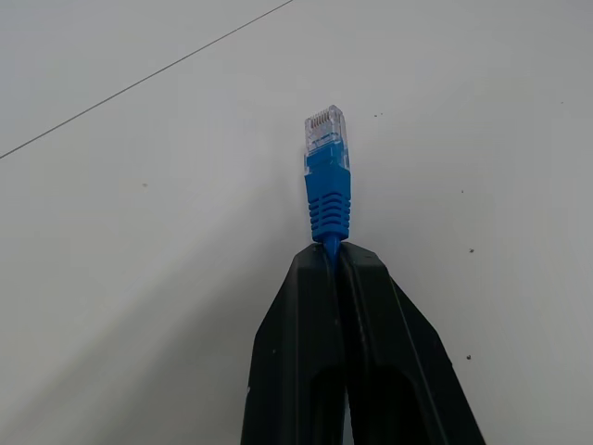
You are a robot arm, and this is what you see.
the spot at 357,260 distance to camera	3 inches
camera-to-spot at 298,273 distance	3 inches
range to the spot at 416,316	3 inches
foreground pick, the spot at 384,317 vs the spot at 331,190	The spot at 384,317
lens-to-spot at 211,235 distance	5 inches
